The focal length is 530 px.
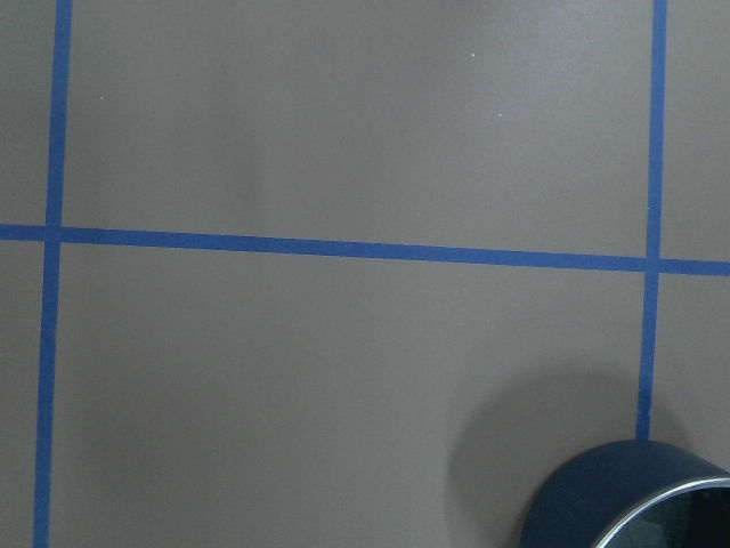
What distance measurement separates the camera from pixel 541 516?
1.111 feet

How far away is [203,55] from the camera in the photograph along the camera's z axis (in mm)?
343

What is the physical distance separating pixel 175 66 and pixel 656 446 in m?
0.400

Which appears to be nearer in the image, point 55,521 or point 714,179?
point 55,521

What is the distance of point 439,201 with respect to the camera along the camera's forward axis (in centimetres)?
35.5

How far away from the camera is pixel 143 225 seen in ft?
1.127

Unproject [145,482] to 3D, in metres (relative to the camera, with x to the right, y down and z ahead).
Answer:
(-0.144, 0.135, 0.347)

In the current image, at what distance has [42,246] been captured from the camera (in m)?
0.340

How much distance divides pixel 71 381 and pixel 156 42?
8.91 inches

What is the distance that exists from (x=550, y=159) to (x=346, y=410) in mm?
219

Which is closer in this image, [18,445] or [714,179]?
[18,445]

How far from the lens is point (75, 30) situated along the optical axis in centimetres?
33.8

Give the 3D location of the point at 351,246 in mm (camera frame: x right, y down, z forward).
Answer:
(-9, -20, 353)

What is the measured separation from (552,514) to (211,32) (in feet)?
1.232

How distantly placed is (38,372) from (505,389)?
30.8cm

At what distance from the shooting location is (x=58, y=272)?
13.41 inches

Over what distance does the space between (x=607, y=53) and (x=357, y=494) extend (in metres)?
0.344

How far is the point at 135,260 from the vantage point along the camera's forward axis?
344mm

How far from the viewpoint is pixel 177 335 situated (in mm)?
347

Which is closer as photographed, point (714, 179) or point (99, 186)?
point (99, 186)

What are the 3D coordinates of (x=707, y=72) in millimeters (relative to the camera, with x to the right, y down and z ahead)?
(237, -141, 365)
